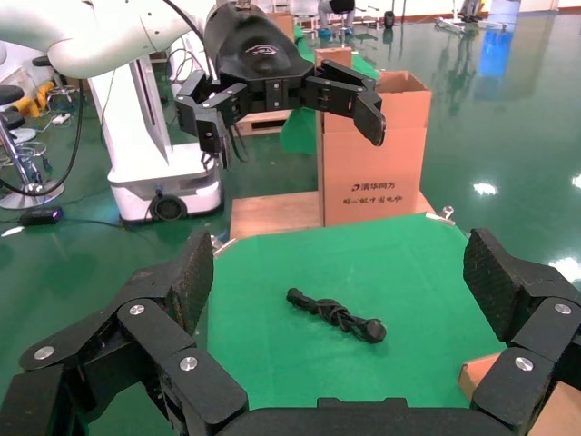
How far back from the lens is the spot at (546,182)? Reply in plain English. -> Its depth is about 102.2 centimetres.
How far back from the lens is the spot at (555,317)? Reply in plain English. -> Its depth is about 9.0 centimetres.
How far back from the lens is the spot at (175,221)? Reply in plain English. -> Its depth is about 105.5 centimetres.
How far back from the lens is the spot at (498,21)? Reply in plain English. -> Its depth is about 266.6 centimetres.
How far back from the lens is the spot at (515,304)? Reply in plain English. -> Its depth is about 10.8 centimetres.
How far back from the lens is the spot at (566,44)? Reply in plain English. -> Its depth is about 226.8 centimetres.
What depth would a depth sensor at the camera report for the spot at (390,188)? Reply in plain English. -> Close to 84.0 centimetres.
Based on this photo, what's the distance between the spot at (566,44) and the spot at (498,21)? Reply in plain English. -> approx 55.2 centimetres
